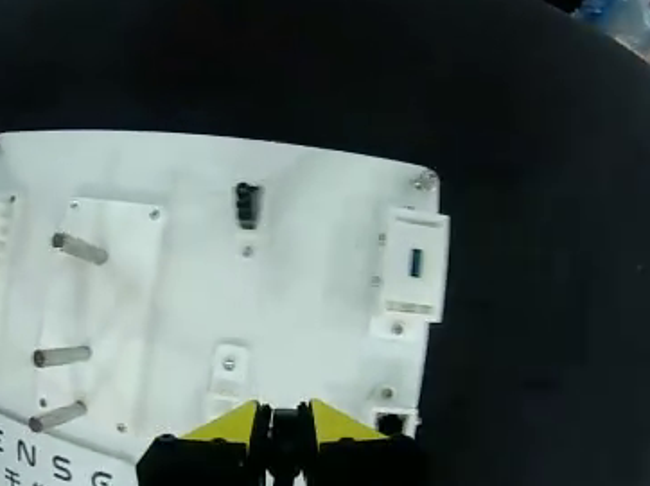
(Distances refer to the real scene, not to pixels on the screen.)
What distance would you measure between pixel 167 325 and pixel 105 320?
0.034 meters

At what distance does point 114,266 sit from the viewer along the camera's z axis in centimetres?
16.9

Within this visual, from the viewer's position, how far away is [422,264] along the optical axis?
0.163 metres

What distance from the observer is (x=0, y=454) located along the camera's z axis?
137 millimetres

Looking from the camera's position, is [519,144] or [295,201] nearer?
[295,201]

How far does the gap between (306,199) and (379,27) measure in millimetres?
137

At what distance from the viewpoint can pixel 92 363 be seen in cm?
15.7

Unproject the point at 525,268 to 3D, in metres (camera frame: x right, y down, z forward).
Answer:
(0.115, 0.013, 0.197)

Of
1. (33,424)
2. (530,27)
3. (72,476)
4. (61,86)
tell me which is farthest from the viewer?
(530,27)

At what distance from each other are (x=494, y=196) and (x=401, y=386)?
0.119 metres

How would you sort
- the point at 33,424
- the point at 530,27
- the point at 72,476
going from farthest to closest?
the point at 530,27 > the point at 72,476 > the point at 33,424

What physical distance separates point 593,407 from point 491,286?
0.118 meters

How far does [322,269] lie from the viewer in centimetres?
18.0

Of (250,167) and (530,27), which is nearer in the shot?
(250,167)

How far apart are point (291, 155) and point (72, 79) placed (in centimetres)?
16.7

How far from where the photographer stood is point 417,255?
16.4 centimetres

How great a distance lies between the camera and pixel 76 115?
0.194 meters

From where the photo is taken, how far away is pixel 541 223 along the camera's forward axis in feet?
0.668

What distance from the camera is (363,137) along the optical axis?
8.02 inches

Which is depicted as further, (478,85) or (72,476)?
(478,85)

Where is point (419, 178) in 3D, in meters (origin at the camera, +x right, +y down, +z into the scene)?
(0.049, -0.034, 0.192)

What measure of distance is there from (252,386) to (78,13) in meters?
0.304

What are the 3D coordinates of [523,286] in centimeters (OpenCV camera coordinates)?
(11.3, 2.3, 19.5)
